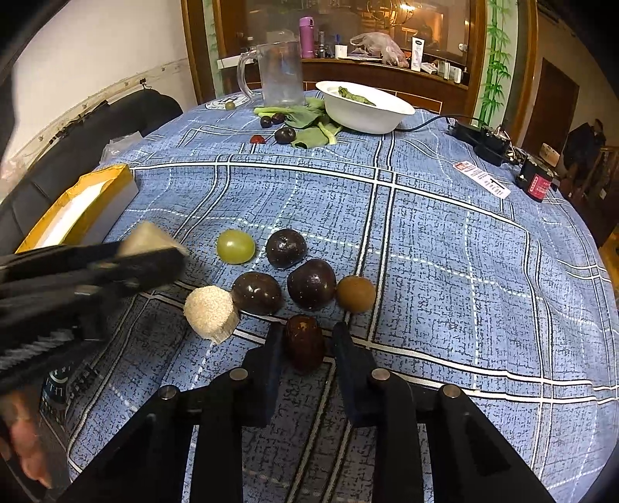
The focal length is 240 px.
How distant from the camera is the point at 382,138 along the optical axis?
0.939ft

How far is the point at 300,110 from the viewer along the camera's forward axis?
0.328 meters

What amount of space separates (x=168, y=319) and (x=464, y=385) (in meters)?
0.185

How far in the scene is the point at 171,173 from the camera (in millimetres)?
234

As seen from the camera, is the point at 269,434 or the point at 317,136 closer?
the point at 269,434

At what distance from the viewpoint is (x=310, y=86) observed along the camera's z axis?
0.842 metres

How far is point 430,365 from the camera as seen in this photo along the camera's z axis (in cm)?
11.1

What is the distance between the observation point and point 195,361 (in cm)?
11.8

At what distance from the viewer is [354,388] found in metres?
0.073

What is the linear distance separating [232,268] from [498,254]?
0.219 metres

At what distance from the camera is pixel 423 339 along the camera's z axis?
121 millimetres

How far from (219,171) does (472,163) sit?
1.130 ft

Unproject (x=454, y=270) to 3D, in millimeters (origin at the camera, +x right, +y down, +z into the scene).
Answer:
(111, 2, 152)

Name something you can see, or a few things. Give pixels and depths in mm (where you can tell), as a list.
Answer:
- clear jug (281, 76)
- dark red date (304, 343): 108 mm
- green grape (235, 247): 150 mm
- white bowl (364, 116): 262 mm
- blue checked counter (445, 240): 171 mm

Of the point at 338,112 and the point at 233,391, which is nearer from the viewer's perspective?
the point at 233,391

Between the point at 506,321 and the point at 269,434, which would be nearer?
the point at 269,434

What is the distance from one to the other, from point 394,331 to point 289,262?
3.04 inches

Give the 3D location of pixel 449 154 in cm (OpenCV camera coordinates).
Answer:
(21.1, -16.5, 27.4)
